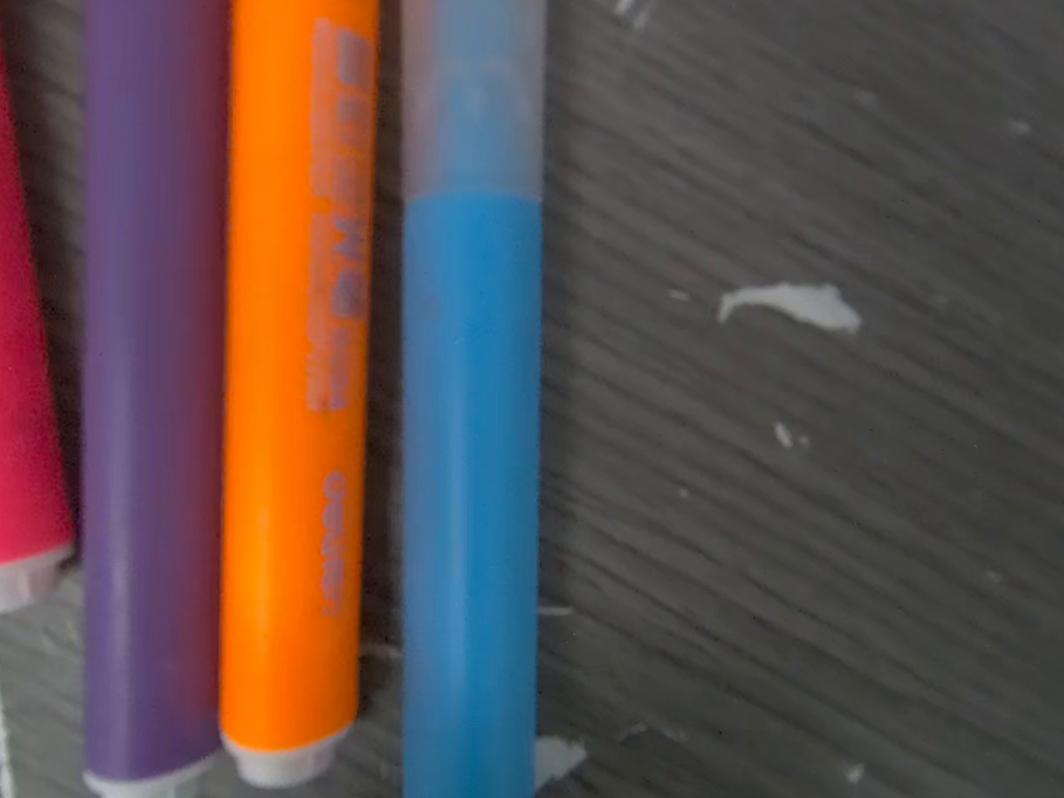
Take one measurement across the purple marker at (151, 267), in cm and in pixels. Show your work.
True size ≈ 1.4 cm
Edge pixels: (86, 267), (224, 268)
Size in pixels = √((224 - 86)² + (268 - 267)²) = 138 px
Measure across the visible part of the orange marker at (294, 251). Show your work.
True size ≈ 1.4 cm
Edge pixels: (229, 250), (368, 253)
Size in pixels = √((368 - 229)² + (253 - 250)²) = 139 px
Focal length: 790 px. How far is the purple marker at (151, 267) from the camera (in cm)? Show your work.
Distance from the camera = focal length · true size / size in pixels = 790 · 1.4 / 138 = 8.0 cm
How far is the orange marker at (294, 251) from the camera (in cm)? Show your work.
Distance from the camera = focal length · true size / size in pixels = 790 · 1.4 / 139 = 8.0 cm
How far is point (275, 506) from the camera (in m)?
0.084
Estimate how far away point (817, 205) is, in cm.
9.0
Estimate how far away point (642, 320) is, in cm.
9.3
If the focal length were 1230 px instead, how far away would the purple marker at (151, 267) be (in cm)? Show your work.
Distance from the camera = focal length · true size / size in pixels = 1230 · 1.4 / 138 = 12.5 cm
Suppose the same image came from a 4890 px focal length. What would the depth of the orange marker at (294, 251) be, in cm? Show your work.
Distance from the camera = focal length · true size / size in pixels = 4890 · 1.4 / 139 = 49.3 cm
